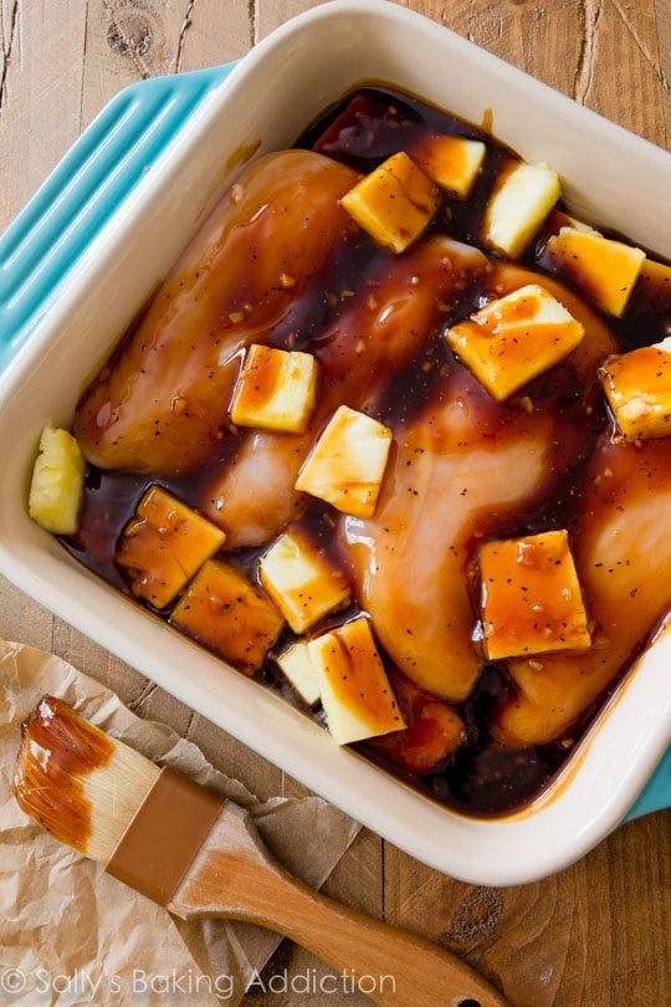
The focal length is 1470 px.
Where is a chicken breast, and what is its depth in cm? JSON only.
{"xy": [465, 502], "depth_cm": 53.0}
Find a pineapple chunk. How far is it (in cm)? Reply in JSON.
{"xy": [516, 340], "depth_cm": 52.7}
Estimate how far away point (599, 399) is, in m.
0.543
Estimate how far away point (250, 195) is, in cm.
54.3
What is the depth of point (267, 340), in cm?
54.6
